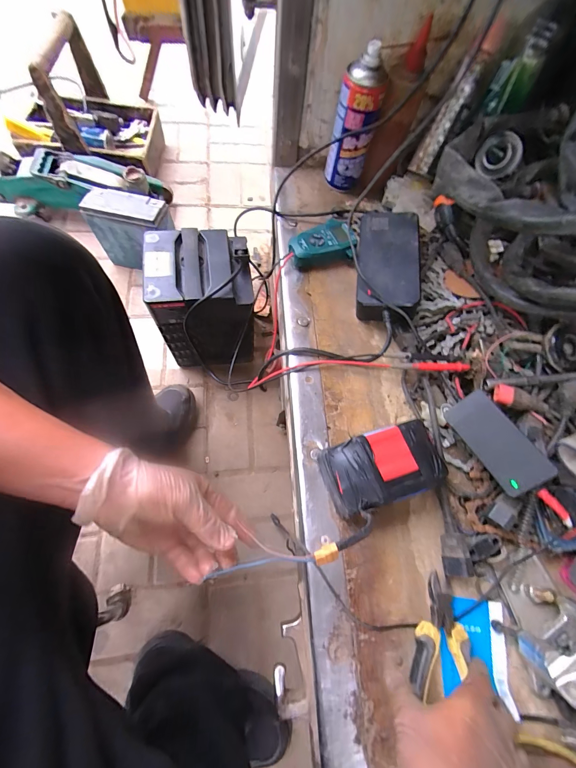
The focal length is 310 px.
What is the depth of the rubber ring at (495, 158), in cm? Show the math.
Edges: (499, 131), (499, 180)
True span ~ 6.7 cm
Span in pixels = 180 - 131 = 49 px
Depth = focal length * true span / span in pixels = 310 * 6.7 / 49 = 42.4 cm
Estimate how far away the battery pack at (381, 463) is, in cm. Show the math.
Edges: (325, 487), (435, 446)
True span ~ 13.5 cm
Span in pixels = sqrt((435 - 325)**2 + (487 - 446)**2) = 117 px
Depth = focal length * true span / span in pixels = 310 * 13.5 / 117 = 35.8 cm
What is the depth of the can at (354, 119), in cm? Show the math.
Edges: (375, 38), (337, 190)
True span ~ 25.0 cm
Span in pixels = sqrt((375 - 337)**2 + (190 - 38)**2) = 157 px
Depth = focal length * true span / span in pixels = 310 * 25.0 / 157 = 49.4 cm
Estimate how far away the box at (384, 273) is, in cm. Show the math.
Edges: (381, 211), (381, 320)
True span ~ 16.5 cm
Span in pixels = 320 - 211 = 109 px
Depth = focal length * true span / span in pixels = 310 * 16.5 / 109 = 46.9 cm
